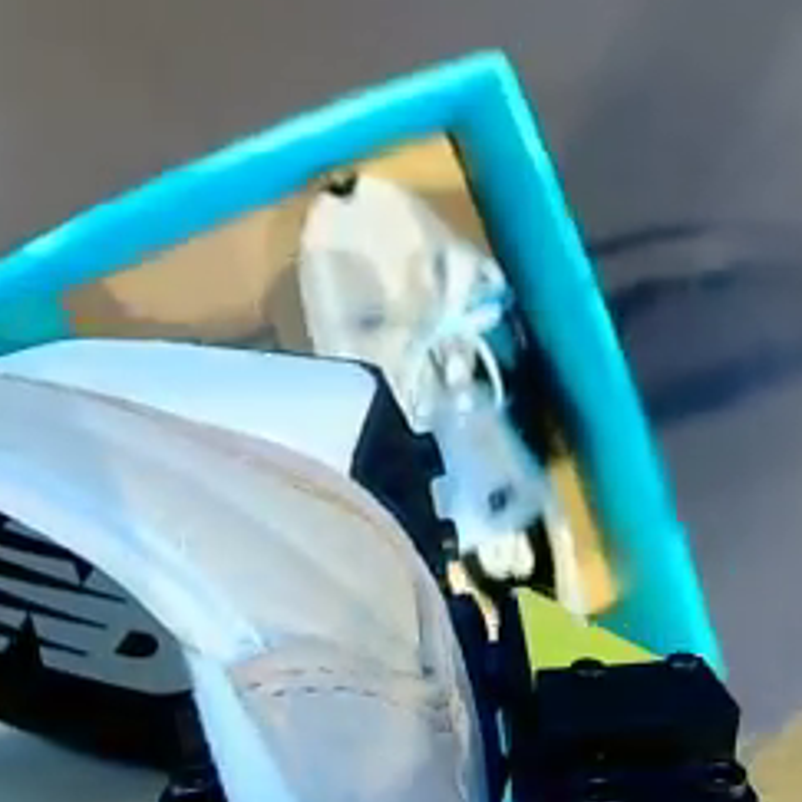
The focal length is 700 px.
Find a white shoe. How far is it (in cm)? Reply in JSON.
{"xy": [404, 295], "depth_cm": 36.3}
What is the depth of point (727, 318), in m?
0.48
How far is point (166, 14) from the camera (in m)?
0.40
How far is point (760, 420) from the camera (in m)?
0.50
